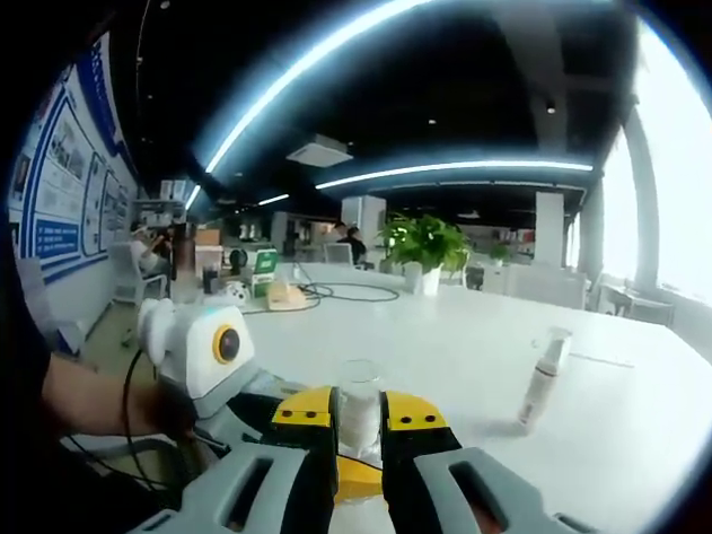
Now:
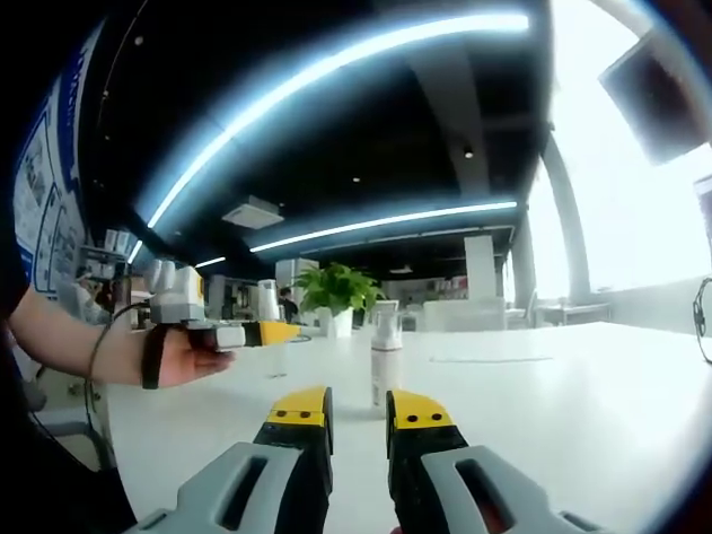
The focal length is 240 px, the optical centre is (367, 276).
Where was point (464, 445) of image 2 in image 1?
on the gripper
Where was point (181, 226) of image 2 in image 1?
[241, 168]
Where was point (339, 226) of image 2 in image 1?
[409, 166]
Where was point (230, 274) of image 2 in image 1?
[293, 211]
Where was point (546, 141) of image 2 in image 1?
[629, 112]
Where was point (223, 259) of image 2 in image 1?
[287, 196]
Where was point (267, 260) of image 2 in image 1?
[333, 196]
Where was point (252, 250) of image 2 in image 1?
[317, 186]
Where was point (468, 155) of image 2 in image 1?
[550, 110]
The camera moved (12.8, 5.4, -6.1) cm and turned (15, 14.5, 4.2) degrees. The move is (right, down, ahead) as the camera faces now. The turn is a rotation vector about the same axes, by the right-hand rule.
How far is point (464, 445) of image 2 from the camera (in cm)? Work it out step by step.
Match in image 1: it moves with the camera, so can't triangulate
Depth by eye ~ 6.0 cm
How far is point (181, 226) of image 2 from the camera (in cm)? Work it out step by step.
Match in image 1: (241, 168)
Lens distortion: too large to triangulate
Depth by eye ~ 374.0 cm
